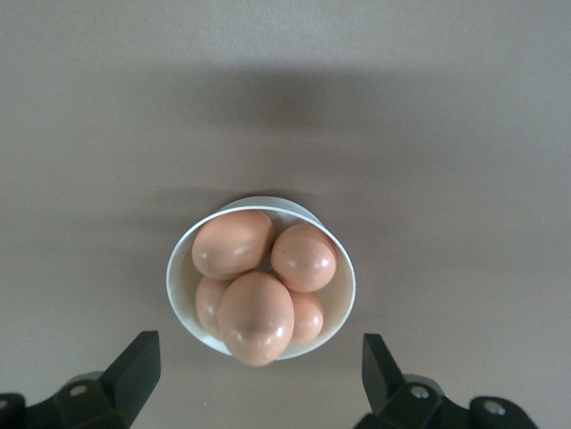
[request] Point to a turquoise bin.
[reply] This photo doesn't show any turquoise bin.
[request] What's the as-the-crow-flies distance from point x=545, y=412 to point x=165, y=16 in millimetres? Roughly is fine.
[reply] 454mm.
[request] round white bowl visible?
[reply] Yes.
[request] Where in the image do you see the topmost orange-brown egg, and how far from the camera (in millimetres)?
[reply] x=256, y=317, 191mm
